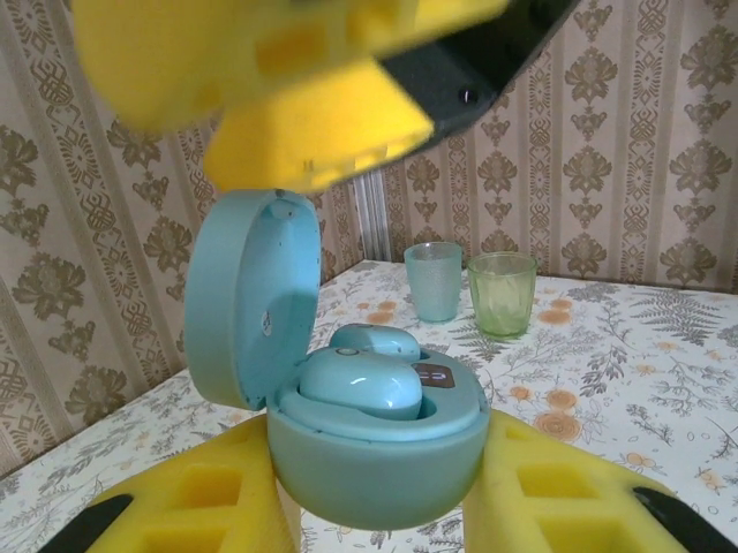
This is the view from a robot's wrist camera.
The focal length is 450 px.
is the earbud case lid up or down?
The lid is up, so the case is open.
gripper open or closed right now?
Partly open, around the case
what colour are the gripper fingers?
They're yellow with some black parts.
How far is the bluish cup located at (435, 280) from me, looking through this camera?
approximately 23 in
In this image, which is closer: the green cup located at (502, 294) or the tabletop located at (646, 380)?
the tabletop
